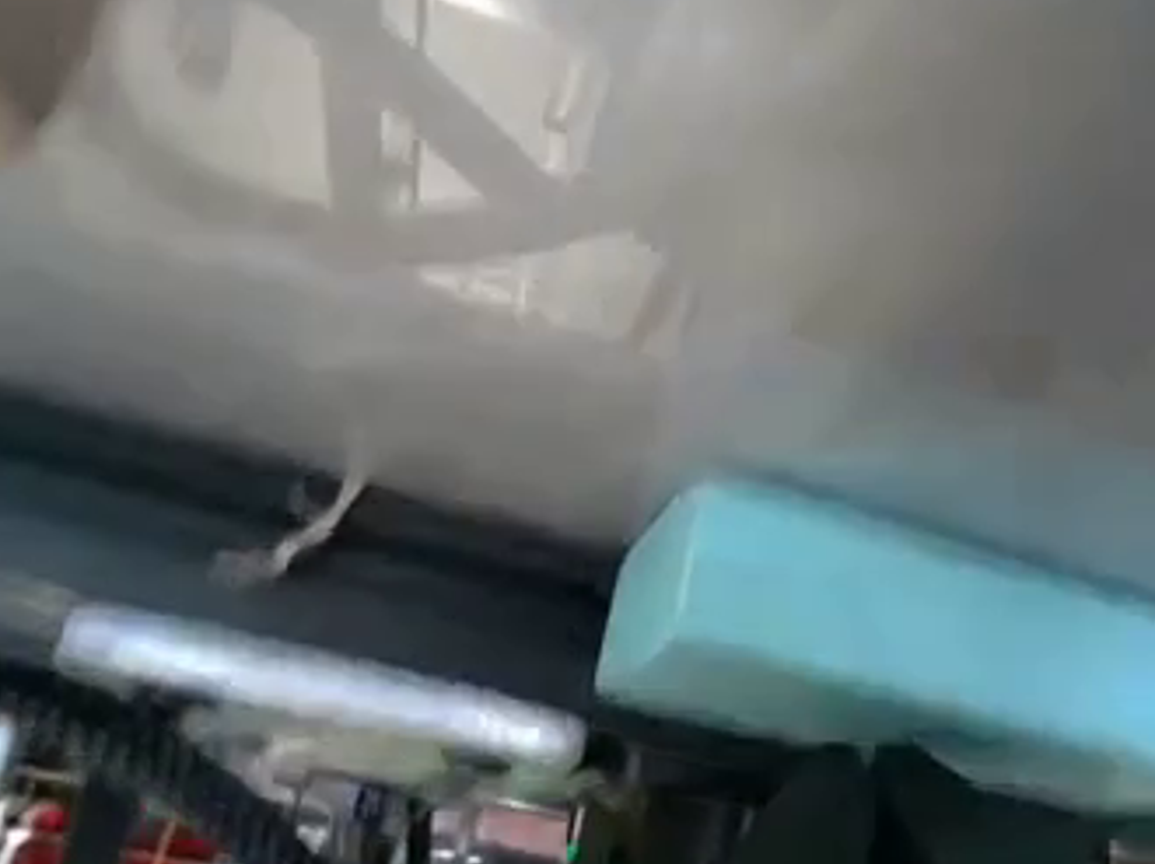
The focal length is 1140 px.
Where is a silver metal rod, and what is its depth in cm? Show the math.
Position in the image: (316, 687)
Endpoints: (60, 634), (585, 738)
Apparent size = sqrt((585 - 60)**2 + (738 - 634)**2) = 535 px
True size ~ 5.0 cm
Depth = focal length * true size / apparent size = 1140 * 5.0 / 535 = 10.7 cm
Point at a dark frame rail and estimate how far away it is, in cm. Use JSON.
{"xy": [75, 418], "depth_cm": 10.5}
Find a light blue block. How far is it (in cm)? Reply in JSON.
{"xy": [964, 638], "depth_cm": 9.5}
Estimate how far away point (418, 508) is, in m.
0.11
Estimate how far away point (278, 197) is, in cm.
6.6
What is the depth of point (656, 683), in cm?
10.2
